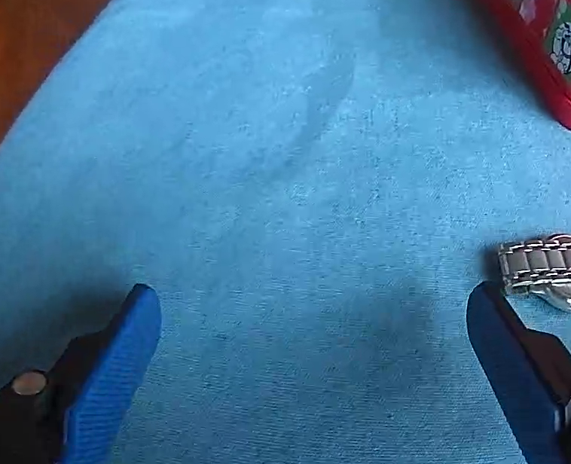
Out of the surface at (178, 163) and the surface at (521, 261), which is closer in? the surface at (521, 261)
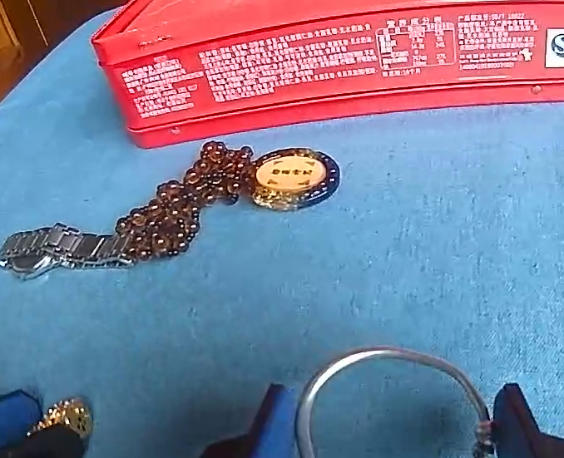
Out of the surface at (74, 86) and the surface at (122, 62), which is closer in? the surface at (122, 62)
